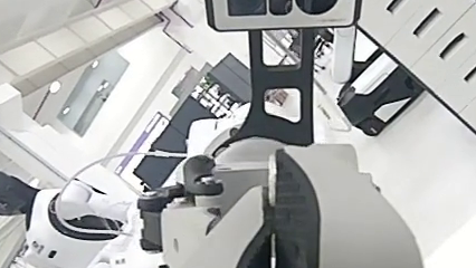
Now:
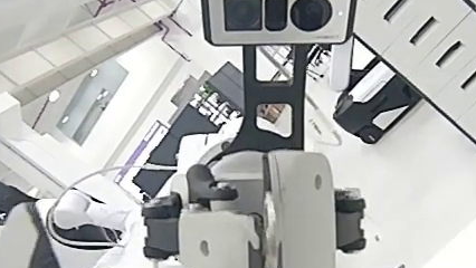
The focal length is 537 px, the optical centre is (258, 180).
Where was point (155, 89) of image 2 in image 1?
[156, 81]
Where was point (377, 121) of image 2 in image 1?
[379, 113]
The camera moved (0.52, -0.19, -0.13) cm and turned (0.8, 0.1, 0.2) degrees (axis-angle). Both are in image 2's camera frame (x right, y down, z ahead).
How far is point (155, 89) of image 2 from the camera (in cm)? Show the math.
In image 1: (156, 81)
Lens distortion: small
Corrected for the turn = (156, 81) rotated by (-0.8, -0.1, -0.2) degrees = (155, 89)
Parallax in x = 155 - 155 = 0 px, too small to triangulate
Depth by eye ~ 564.0 cm
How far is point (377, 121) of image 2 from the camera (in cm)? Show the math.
In image 1: (379, 113)
Lens distortion: small
Corrected for the turn = (379, 113) rotated by (-0.8, -0.1, -0.2) degrees = (378, 120)
Parallax in x = 378 - 377 = 1 px, too small to triangulate
Depth by eye ~ 377.1 cm
